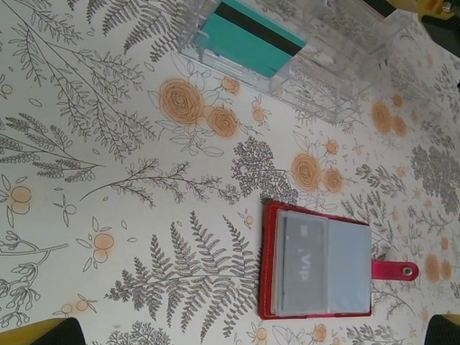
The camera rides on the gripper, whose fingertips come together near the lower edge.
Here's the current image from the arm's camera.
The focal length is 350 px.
Operator: The teal card at <248, 36>: still ahead of the fingertips after they advance 60 cm in the direction they face?
(1) No
(2) Yes
Robot: (1)
Operator: Camera-to-card holder at <316, 262> range?
(1) 18 cm
(2) 34 cm
Robot: (2)
Operator: wrist camera: gripper needs up or down to point at the teal card at <248, 36>?
(1) down
(2) up
Robot: (2)
Operator: From the wrist camera view, is the card holder at <316, 262> on the gripper's left side?
(1) Yes
(2) No
Robot: (2)
